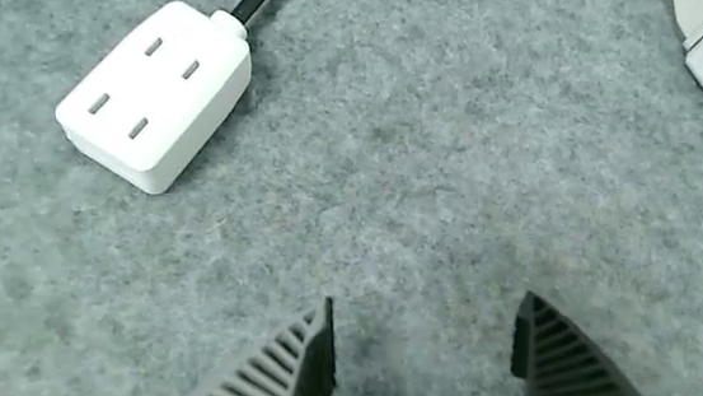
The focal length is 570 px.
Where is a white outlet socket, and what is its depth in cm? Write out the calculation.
Position in the image: (154, 92)
Endpoints: (99, 163), (224, 12)
Span in pixels = √((224 − 99)² + (163 − 12)²) = 196 px
True span ≈ 5.1 cm
Depth = focal length × true span / span in pixels = 570 × 5.1 / 196 = 14.8 cm
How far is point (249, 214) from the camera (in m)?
0.15
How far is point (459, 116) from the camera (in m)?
0.17
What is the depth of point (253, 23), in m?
0.17
